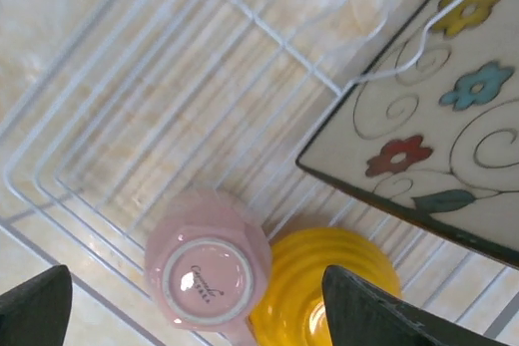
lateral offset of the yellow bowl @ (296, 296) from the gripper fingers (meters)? right: 0.065
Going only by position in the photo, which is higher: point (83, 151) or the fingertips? point (83, 151)
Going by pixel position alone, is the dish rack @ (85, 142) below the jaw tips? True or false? false
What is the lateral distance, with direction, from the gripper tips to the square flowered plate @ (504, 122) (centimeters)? right: 15.3
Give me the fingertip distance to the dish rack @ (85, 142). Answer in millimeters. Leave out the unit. 239
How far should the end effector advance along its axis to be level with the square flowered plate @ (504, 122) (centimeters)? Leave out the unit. 9.4
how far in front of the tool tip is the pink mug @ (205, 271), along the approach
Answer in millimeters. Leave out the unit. 43
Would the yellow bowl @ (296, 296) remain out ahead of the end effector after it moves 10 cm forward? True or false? false
